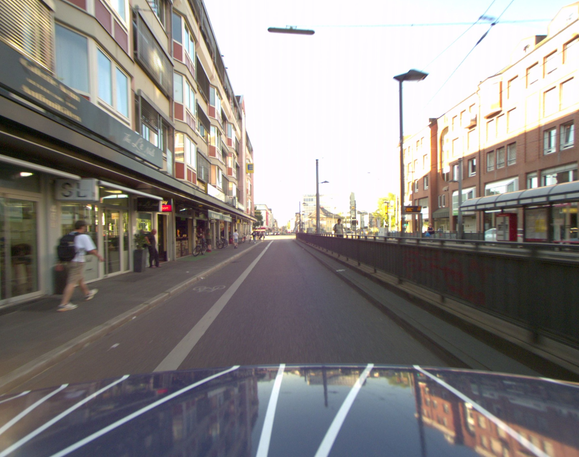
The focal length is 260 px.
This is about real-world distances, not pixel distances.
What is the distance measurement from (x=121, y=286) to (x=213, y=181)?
1371cm

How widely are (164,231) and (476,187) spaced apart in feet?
109

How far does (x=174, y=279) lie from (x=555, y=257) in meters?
14.7

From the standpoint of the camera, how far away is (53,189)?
5765 mm

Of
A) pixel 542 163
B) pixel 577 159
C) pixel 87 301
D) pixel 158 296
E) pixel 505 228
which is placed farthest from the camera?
pixel 542 163

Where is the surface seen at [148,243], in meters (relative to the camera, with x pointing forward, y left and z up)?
(10.10, 5.59, -0.63)

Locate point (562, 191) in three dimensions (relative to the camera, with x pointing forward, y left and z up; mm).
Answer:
(11210, -11297, 1532)

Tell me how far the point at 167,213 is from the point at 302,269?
20.0 feet

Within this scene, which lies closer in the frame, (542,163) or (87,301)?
(87,301)

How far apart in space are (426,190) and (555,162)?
62.0ft

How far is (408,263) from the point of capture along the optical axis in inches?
193

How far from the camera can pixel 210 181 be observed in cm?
1899

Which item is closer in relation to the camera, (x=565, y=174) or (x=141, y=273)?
(x=141, y=273)

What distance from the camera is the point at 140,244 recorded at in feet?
31.9

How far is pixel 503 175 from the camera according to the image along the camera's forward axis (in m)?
26.7

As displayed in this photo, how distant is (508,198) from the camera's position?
13.9m

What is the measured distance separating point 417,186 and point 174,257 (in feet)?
138

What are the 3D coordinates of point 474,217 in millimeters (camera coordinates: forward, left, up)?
(34490, -23827, 1352)

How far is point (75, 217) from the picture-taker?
359 inches

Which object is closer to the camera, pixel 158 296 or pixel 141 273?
pixel 158 296

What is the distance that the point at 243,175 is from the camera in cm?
3278

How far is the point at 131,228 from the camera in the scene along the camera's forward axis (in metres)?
9.12

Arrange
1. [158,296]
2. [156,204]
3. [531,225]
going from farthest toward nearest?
[531,225] → [156,204] → [158,296]
